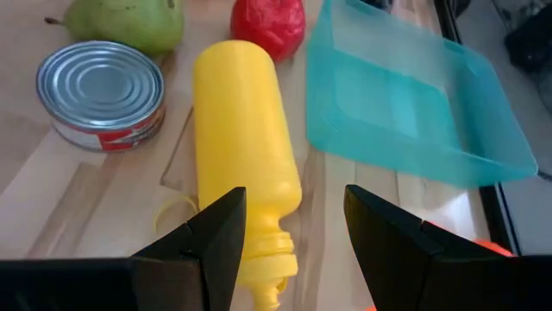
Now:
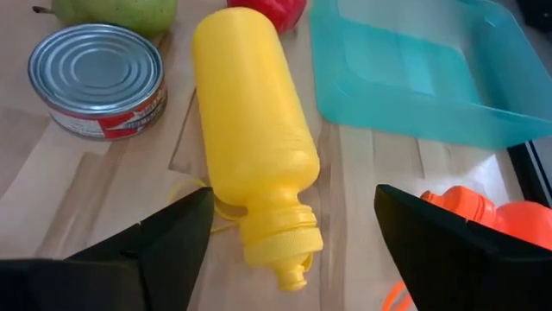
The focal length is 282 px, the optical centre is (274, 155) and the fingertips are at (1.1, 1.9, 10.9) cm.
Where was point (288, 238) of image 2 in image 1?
[266, 263]
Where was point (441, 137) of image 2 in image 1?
[418, 173]
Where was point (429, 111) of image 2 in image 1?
[408, 150]
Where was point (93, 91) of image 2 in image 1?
[96, 106]
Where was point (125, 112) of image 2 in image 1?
[124, 129]
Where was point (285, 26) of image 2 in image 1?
[282, 57]
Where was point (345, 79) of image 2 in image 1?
[333, 115]
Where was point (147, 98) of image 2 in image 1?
[146, 117]
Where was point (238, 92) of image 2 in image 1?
[233, 121]
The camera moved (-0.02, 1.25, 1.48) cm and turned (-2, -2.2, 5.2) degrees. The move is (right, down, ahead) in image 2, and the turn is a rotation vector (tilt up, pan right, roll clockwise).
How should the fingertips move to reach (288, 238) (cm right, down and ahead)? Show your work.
Same point in image 1: (266, 263)
Lens distortion: small
With the camera's turn undone = (266, 263) rotated by (2, 2.2, -5.2) degrees = (286, 252)
Disparity in y = 252 - 238 = 14 px
Pixels from centre = 252 - 155 = 97 px
Depth = (focal length * move down - pixels from centre * move ahead) / disparity = (282 * 1.25 - 97 * 1.48) / 14 = (352.5 - 143.56) / 14 = 208.94 / 14 = 14.9 cm
Right of the camera = (x - centre x) * depth / focal length = (288 - 274) * 14.9 / 282 = 0.7 cm
Down from the camera = (y - centre y) * depth / focal length = (238 - 155) * 14.9 / 282 = 4.4 cm
From the fingertips = (right, down, depth) - fingertips = (0.7, 4.4, 14.9) - (1.1, 1.9, 10.9) = (-0.4, 2.5, 4.0) cm
Would closing now pinch that exact spot? no
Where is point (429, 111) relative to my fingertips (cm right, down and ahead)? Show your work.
Same point in image 1: (408, 150)
Lens distortion: small
With the camera's turn undone = (408, 150) rotated by (2, 2.2, -5.2) degrees = (420, 127)
Disparity in y = 127 - 111 = 16 px
Pixels from centre = 127 - 155 = -28 px
Depth = (focal length * move down - pixels from centre * move ahead) / disparity = (282 * 1.25 - (-28) * 1.48) / 16 = (352.5 - (-41.44)) / 16 = 393.94 / 16 = 24.6 cm
Right of the camera ~ 13.7 cm
Down from the camera ~ -3.9 cm
From the fingertips = (right, down, depth) - fingertips = (13.7, -3.9, 24.6) - (1.1, 1.9, 10.9) = (12.6, -5.8, 13.7) cm
Would closing now pinch that exact spot? no
